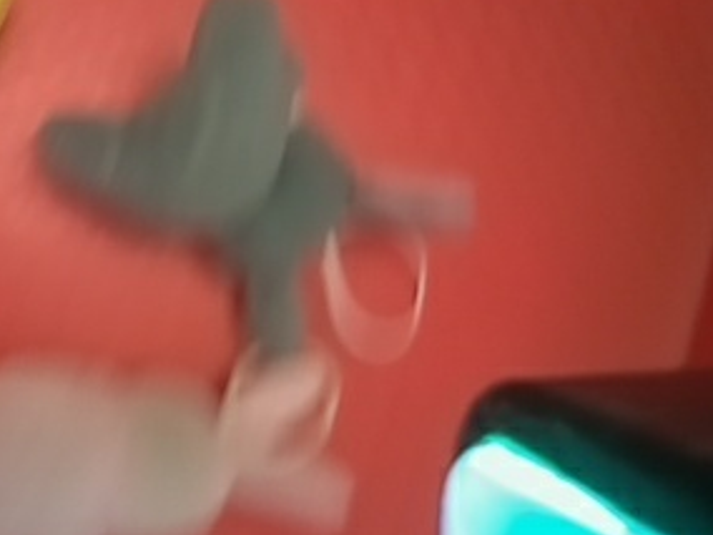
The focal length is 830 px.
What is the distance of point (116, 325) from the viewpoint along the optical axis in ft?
0.640

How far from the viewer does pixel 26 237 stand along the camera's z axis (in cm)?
18.7

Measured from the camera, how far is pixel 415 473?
8.77 inches

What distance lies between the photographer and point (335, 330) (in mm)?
213

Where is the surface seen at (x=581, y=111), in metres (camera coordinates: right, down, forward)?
(0.061, -0.042, 0.239)

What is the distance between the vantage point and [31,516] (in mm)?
163

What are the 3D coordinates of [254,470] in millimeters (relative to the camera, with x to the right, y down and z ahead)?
(-23, 47, 193)

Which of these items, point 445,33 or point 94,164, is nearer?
point 94,164

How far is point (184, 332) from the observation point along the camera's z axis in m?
0.201

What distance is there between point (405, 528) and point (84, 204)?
0.116 metres

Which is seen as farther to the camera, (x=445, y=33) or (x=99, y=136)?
(x=445, y=33)

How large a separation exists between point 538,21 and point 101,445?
15.9 centimetres

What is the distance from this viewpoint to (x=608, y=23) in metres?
0.241

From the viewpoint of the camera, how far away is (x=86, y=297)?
0.631 ft

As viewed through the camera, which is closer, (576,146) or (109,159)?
(109,159)

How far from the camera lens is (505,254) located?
23.1 cm

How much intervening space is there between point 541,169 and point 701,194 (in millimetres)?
51

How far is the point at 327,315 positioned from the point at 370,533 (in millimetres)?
57

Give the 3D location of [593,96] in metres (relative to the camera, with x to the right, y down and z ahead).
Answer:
(0.064, -0.046, 0.240)

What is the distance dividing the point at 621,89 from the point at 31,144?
0.524ft

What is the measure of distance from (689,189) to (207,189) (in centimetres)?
14.8
